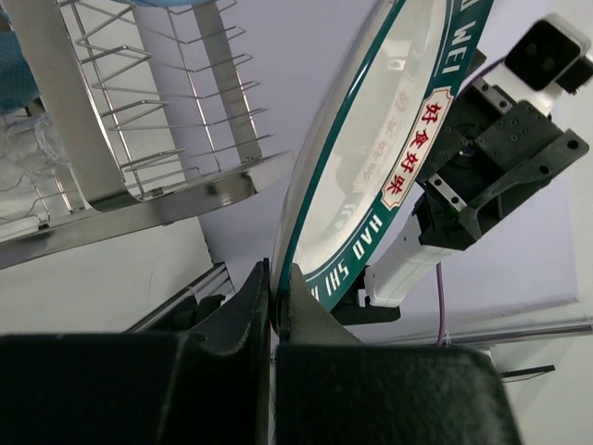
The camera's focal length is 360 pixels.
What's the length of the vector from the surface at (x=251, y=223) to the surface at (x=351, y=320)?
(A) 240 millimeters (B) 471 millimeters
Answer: (B)
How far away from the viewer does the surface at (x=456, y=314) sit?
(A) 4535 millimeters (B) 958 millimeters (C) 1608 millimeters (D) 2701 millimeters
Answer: (B)
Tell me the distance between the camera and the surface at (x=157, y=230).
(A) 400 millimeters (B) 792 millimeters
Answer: (B)
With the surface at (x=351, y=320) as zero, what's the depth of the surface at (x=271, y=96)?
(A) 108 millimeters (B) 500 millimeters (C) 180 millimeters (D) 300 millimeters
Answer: (D)
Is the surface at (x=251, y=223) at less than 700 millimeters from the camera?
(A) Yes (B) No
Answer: (B)
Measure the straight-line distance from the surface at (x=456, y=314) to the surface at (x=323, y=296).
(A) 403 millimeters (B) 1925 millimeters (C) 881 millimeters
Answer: (C)
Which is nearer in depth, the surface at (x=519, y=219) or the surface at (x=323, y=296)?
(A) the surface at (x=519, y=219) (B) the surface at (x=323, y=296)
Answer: (B)
